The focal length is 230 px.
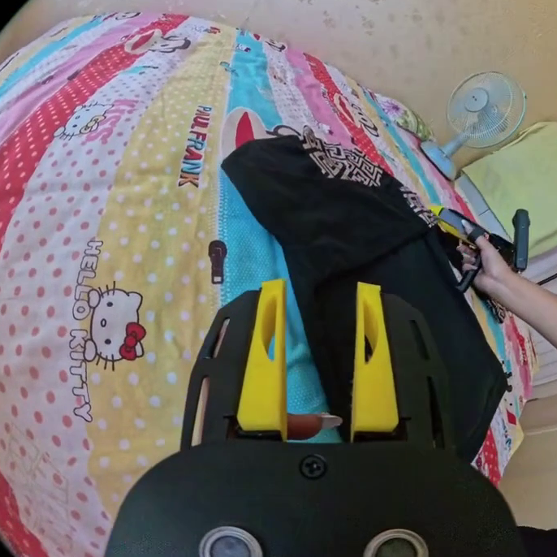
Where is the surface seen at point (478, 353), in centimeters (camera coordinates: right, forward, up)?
(40.3, 33.2, -15.4)

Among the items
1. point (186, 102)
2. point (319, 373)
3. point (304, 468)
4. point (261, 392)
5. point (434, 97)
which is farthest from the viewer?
point (434, 97)

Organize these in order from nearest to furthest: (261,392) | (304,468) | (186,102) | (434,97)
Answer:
(304,468)
(261,392)
(186,102)
(434,97)

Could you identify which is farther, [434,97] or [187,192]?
[434,97]

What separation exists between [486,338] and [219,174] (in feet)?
2.18

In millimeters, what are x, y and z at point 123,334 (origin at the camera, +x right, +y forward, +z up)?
(-121, 154, -40)

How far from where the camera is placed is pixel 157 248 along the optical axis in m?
0.20

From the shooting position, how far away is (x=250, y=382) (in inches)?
2.90

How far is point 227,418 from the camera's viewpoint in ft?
0.21

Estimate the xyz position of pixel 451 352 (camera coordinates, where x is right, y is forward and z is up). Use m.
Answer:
(0.288, 0.301, -0.127)

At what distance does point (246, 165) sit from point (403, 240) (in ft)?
0.96

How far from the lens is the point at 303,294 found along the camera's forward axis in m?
0.24

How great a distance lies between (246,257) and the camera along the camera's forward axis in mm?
232

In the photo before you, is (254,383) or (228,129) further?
(228,129)

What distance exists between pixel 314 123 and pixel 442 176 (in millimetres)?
824

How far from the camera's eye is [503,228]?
1.24 m

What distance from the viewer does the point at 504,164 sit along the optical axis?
1.19 meters

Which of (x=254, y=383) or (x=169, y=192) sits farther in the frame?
(x=169, y=192)

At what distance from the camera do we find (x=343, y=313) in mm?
249

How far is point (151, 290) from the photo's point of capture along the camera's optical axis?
17.8 cm

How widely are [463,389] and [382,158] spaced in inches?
23.73

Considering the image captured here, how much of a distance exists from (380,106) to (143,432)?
1391 mm

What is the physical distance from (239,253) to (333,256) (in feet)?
0.39
